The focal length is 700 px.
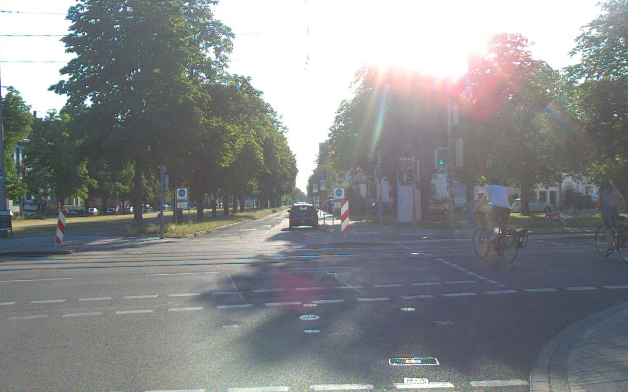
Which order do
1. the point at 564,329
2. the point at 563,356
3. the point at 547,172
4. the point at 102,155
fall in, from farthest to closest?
the point at 547,172
the point at 102,155
the point at 564,329
the point at 563,356

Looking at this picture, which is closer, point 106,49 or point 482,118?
point 482,118

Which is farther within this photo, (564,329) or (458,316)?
(458,316)

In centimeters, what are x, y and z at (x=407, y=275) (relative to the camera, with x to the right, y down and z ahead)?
(180, 146, 1338)

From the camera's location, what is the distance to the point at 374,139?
43.9 meters

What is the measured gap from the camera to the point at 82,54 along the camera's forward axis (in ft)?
125

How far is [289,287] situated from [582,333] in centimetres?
535

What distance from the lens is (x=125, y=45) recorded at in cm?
3934

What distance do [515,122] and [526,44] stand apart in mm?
3904

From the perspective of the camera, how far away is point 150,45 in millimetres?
35606

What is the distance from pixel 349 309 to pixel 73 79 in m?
30.4

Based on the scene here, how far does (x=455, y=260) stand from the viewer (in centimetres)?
1571

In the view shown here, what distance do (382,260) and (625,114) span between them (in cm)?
2025

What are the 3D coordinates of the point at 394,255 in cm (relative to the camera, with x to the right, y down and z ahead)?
(202, 142, 1737)

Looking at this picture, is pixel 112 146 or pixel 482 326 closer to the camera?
pixel 482 326

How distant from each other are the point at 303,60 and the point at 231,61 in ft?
92.8

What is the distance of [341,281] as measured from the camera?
12.7m

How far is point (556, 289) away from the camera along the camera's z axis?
36.2ft

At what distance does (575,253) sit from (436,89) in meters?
16.8

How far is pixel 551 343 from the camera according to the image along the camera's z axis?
7.54m

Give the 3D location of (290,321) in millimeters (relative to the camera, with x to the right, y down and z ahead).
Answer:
(-302, 1531, 8904)

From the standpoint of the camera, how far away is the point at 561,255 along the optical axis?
1615cm

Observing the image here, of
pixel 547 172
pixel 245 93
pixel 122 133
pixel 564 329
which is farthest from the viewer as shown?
pixel 547 172
